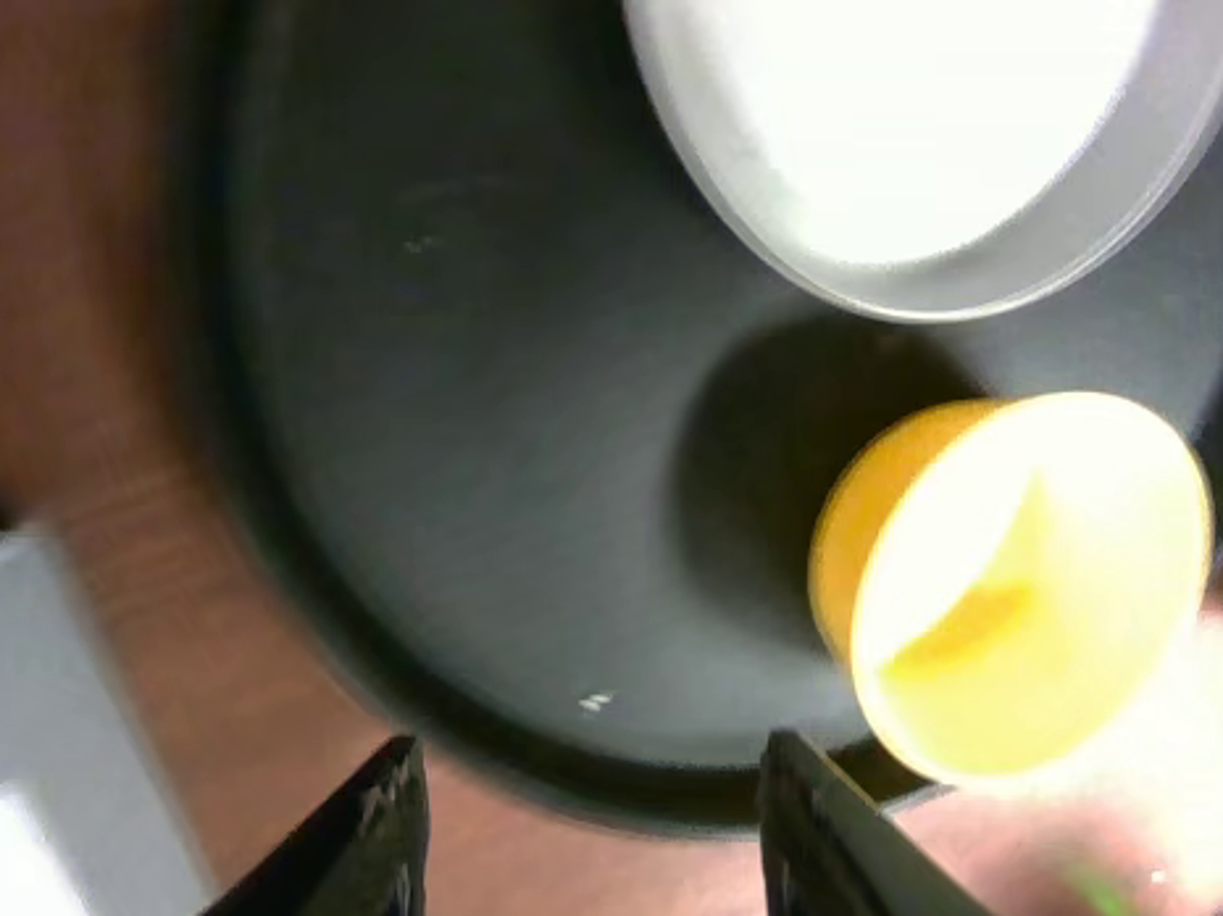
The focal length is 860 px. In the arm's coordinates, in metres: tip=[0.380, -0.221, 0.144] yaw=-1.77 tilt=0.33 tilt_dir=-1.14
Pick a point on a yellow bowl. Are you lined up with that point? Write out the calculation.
Yellow bowl: at (1011, 554)
Spot straight below the gripper: (451, 460)
Offset right in the image ≈ 0.190 m
Offset up in the image ≈ -0.044 m
Image right, in the arm's axes = (cos(yaw), sin(yaw)) = (cos(-1.77), sin(-1.77)) = (-0.198, -0.980)
Image up, in the arm's axes = (-sin(yaw), cos(yaw)) = (0.980, -0.198)
Move = offset right × image right + offset up × image up = 0.190 × (-0.198, -0.980) + (-0.044) × (0.980, -0.198) = (-0.081, -0.177) m
New position = tip + move = (0.380, -0.221) + (-0.081, -0.177) = (0.299, -0.398) m
Distance to move = √((-0.081)² + (-0.177)²) = 0.195 m
Lined up (within 0.02 m)? 0.195 ≥ 0.02, so no
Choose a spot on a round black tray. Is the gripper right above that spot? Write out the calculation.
Round black tray: at (543, 409)
Spot straight below the gripper: (451, 460)
Offset right in the image ≈ 0.025 m
Offset up in the image ≈ 0.013 m
Image right, in the arm's axes = (cos(yaw), sin(yaw)) = (cos(-1.77), sin(-1.77)) = (-0.198, -0.980)
Image up, in the arm's axes = (-sin(yaw), cos(yaw)) = (0.980, -0.198)
Move = offset right × image right + offset up × image up = 0.025 × (-0.198, -0.980) + 0.013 × (0.980, -0.198) = (0.008, -0.027) m
New position = tip + move = (0.380, -0.221) + (0.008, -0.027) = (0.388, -0.248) m
Distance to move = √(0.008² + (-0.027)²) = 0.028 m
Lined up (within 0.02 m)? 0.028 ≥ 0.02, so no
